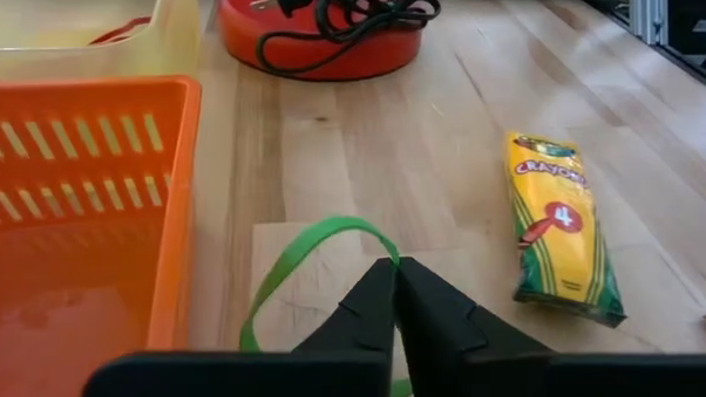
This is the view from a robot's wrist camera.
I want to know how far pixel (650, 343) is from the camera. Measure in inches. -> Roughly 5.2 inches
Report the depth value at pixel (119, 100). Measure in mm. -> Roughly 125 millimetres
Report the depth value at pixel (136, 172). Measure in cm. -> Roughly 14.2 centimetres
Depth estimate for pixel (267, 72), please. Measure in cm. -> Roughly 24.1 centimetres
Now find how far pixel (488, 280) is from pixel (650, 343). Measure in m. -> Roughly 0.059 metres
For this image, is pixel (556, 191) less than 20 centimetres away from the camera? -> Yes
